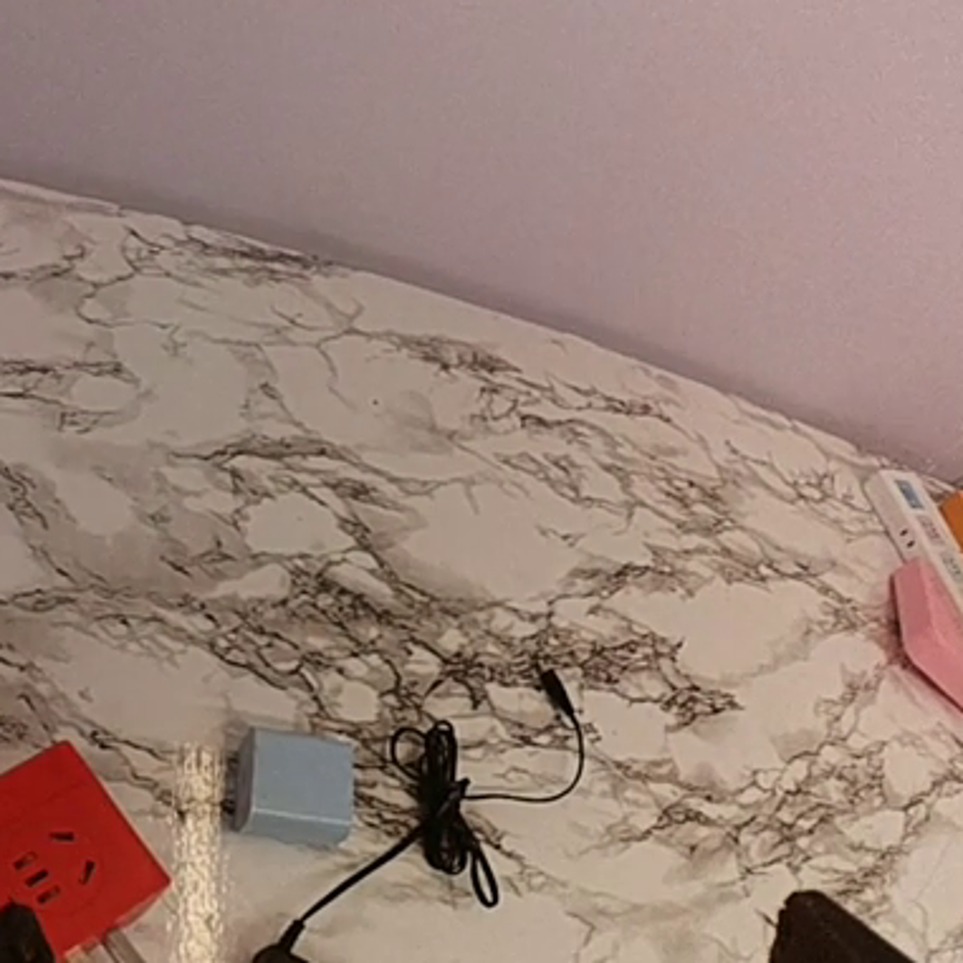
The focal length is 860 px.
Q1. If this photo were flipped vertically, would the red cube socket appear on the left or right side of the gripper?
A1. Left

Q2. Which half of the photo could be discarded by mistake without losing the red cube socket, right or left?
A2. Right

